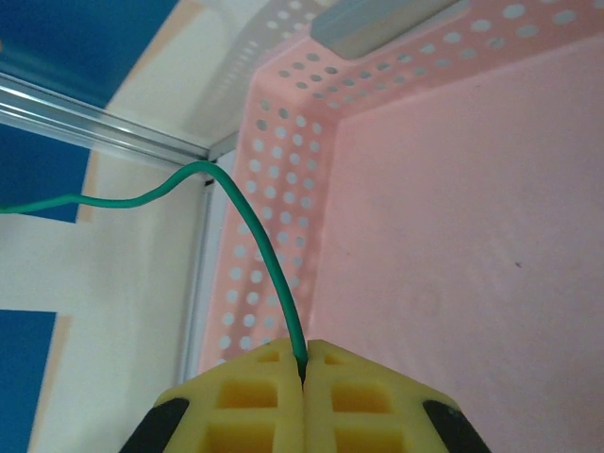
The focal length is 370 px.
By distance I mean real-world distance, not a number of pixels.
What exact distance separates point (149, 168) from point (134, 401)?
311mm

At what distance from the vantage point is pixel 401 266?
0.23m

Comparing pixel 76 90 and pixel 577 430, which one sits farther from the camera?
pixel 76 90

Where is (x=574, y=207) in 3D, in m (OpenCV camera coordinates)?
(0.120, -0.009, 0.161)

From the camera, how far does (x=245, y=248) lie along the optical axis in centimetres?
23.3

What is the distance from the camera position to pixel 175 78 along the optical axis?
379 millimetres

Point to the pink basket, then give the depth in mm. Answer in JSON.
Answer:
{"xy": [425, 237], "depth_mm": 216}

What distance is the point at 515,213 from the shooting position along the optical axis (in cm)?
18.0

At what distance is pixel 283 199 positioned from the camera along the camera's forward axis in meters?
0.26

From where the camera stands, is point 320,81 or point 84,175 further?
point 84,175

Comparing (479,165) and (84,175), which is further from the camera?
(84,175)

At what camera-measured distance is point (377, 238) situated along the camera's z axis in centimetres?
24.3

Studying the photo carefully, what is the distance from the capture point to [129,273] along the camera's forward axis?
0.49 metres

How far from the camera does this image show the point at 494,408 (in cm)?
17.0

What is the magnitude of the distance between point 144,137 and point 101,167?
6.8cm

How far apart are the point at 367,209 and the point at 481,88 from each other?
0.10 m

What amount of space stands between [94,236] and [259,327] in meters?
0.34

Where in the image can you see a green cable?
(265,249)

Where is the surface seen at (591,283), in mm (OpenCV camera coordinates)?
(120, 24, 152)
